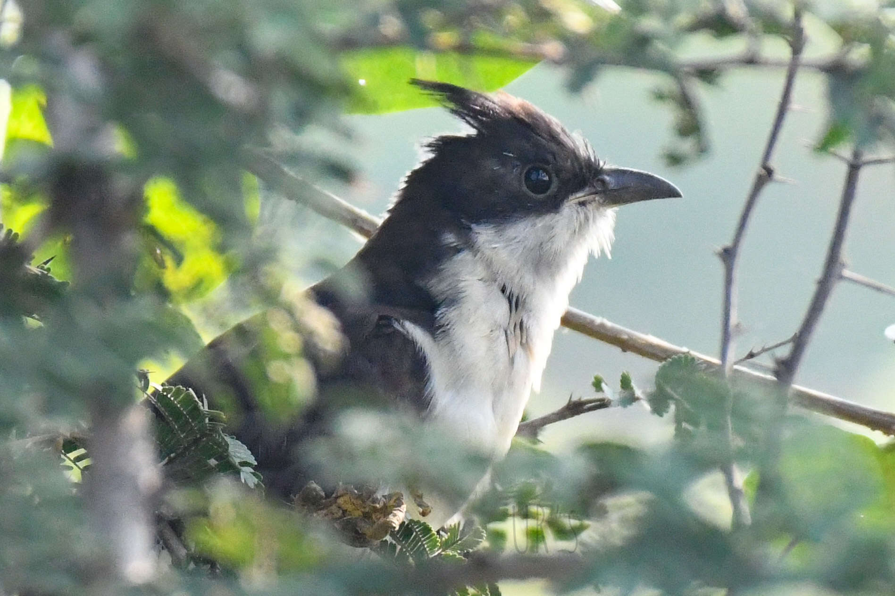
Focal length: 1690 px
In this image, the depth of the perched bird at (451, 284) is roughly 50.1 centimeters.
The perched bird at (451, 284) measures 6.6 centimeters across.
